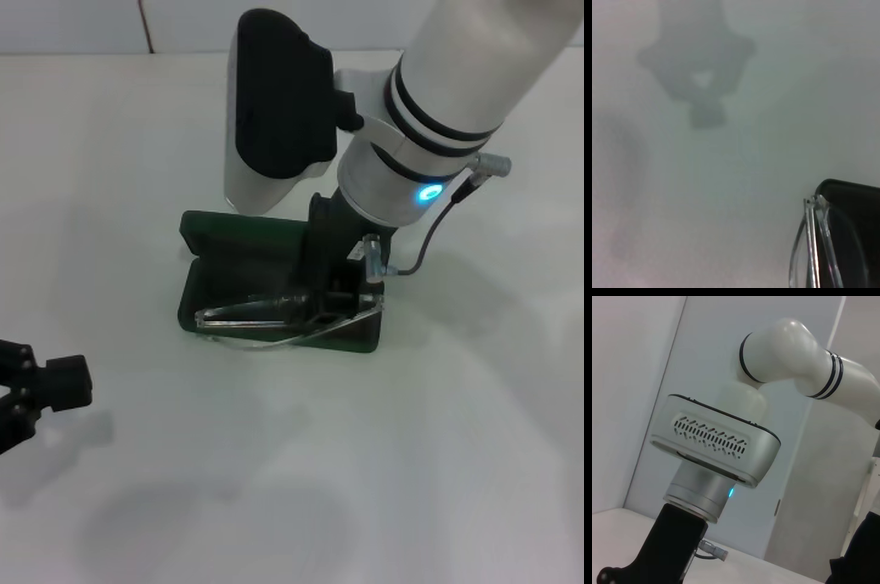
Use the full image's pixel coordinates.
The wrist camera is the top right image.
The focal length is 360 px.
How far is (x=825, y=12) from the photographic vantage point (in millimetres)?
321

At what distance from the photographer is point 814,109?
0.943 feet

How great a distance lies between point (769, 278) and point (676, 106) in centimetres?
14.1

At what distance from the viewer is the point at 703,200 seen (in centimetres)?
25.7

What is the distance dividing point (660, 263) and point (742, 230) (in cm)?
5.8

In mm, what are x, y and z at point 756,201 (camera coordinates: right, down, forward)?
(14, 41, 259)

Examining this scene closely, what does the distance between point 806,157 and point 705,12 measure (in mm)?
151

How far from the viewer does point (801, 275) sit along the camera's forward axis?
0.245 meters

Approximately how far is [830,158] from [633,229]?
150mm

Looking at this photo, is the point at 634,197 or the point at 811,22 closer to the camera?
the point at 634,197

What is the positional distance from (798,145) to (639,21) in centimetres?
16.5

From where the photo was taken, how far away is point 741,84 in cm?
29.1

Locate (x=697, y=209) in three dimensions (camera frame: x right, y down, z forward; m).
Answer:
(-0.027, 0.045, 0.255)

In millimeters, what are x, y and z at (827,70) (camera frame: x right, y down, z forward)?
(76, -61, 301)

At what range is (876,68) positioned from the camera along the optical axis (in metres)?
0.305

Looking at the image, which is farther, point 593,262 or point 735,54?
point 735,54

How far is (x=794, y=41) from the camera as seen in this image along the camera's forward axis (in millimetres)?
308

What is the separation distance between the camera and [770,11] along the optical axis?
1.042 feet

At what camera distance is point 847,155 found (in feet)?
0.905

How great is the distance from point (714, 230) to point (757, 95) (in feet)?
0.362
